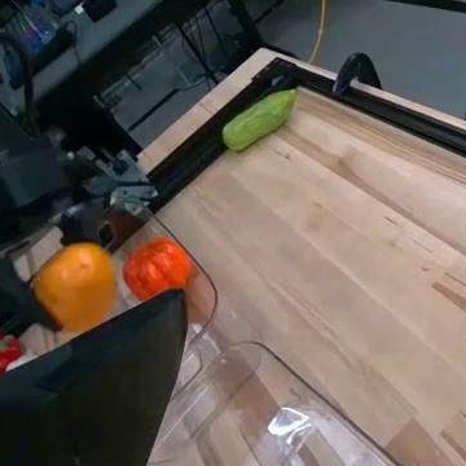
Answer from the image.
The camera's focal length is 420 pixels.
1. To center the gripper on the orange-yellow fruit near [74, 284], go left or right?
Confirmed: left.
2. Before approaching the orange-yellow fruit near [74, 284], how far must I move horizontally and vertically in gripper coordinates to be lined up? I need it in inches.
You'd move 7.5 inches left and 4.0 inches down.
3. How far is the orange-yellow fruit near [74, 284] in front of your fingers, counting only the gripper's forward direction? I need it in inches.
8.2 inches from the fingertips.
